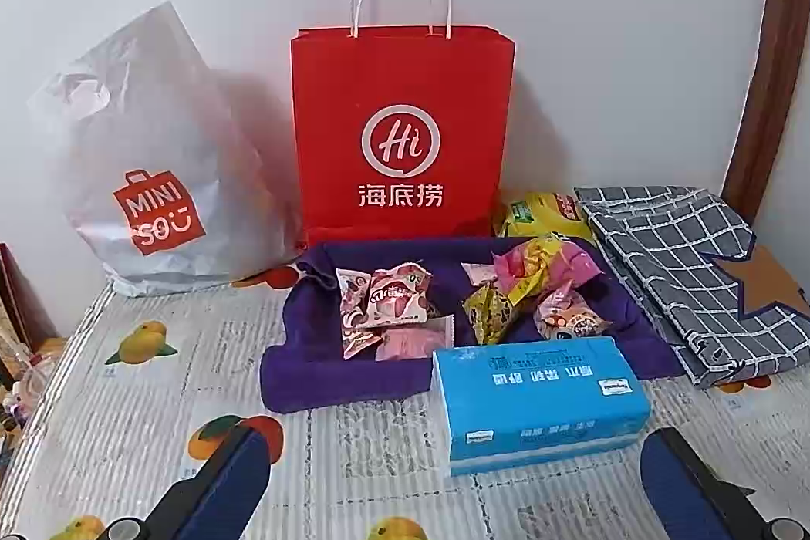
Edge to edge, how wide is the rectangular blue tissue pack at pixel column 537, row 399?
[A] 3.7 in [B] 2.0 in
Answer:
A
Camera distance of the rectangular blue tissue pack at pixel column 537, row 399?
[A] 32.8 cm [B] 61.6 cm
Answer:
A
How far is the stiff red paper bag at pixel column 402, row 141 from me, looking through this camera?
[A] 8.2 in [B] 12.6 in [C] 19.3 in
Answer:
C
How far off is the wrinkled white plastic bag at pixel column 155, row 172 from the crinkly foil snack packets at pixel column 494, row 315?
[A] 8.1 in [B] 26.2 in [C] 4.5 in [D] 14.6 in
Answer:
D
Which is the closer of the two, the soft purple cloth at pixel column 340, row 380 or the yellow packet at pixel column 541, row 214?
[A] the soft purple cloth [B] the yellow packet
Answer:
A
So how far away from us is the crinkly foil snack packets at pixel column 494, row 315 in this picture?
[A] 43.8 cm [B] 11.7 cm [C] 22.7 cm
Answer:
A
